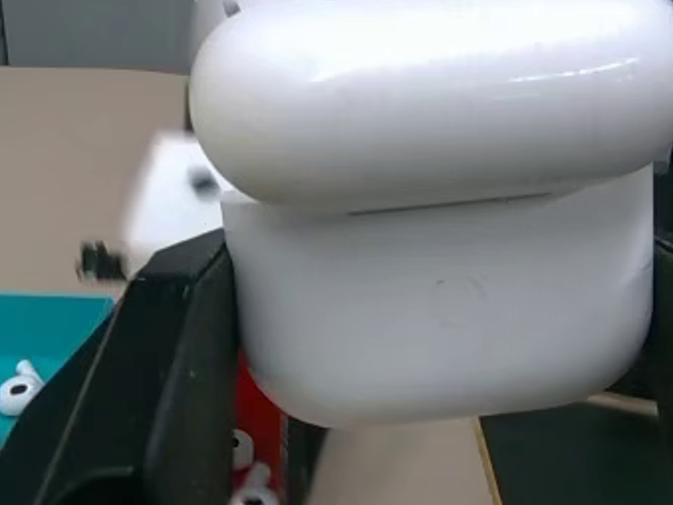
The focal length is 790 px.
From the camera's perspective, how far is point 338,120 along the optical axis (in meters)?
0.073

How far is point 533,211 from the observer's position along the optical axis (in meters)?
0.085

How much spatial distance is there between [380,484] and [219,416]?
0.195m

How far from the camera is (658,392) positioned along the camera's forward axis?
90 mm

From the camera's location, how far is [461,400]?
0.296 ft

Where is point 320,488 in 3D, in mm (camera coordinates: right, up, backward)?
(-5, -78, -265)

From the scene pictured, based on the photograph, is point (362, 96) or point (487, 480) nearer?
point (362, 96)

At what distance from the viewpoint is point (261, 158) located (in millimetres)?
75

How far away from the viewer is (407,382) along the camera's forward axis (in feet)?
0.294

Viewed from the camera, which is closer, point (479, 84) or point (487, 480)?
point (479, 84)

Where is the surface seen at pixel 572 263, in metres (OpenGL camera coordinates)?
(0.026, -0.001, -0.086)

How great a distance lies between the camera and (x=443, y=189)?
79 mm

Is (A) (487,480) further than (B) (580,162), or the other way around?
(A) (487,480)

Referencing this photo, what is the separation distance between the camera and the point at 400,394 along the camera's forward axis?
9.0 centimetres

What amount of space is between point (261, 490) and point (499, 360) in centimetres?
18.3

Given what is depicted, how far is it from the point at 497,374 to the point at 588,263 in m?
0.016

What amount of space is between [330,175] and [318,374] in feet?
0.083

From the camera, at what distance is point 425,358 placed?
8.9 cm

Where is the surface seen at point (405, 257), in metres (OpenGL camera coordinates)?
(0.008, -0.001, -0.087)

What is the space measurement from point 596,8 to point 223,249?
0.162 feet
